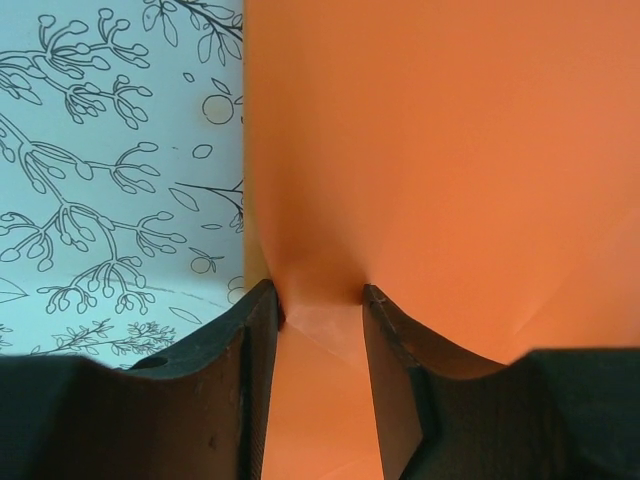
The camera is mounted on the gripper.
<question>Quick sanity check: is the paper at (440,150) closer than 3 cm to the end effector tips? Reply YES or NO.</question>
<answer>NO</answer>
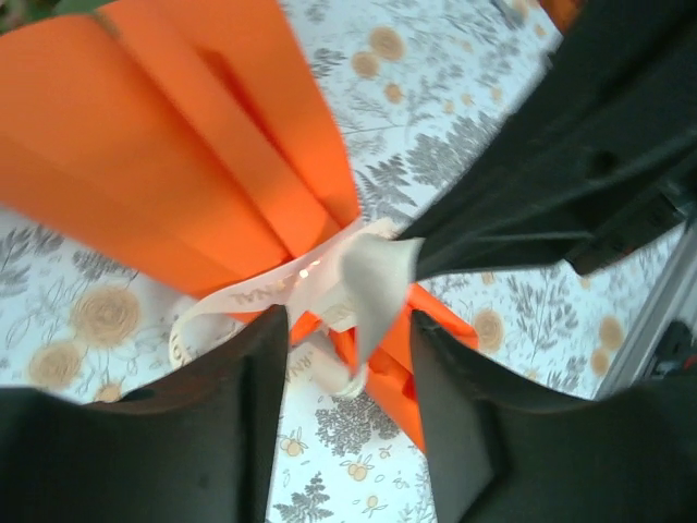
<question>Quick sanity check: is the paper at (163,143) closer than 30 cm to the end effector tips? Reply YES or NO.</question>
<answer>YES</answer>
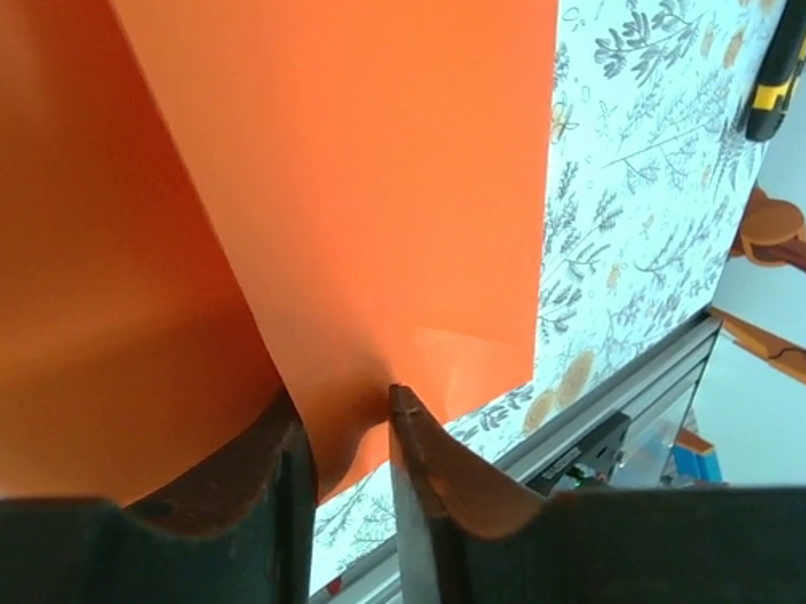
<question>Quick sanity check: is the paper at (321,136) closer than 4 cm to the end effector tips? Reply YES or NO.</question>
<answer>NO</answer>
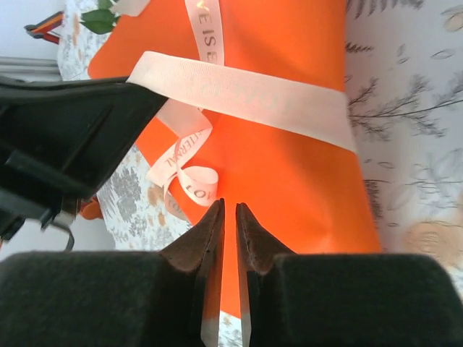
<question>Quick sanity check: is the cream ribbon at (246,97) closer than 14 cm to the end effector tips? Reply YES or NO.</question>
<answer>YES</answer>
